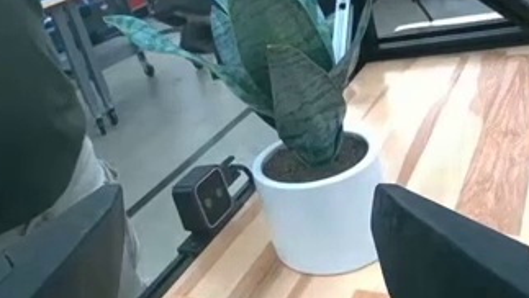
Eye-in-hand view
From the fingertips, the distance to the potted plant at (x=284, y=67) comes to 22.1 cm.
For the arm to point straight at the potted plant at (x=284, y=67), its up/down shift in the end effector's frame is 3.2 cm down.
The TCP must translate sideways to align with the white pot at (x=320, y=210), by 7.0 cm right.
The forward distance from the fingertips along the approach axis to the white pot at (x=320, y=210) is 21.8 cm.
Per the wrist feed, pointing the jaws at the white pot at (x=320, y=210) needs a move down.
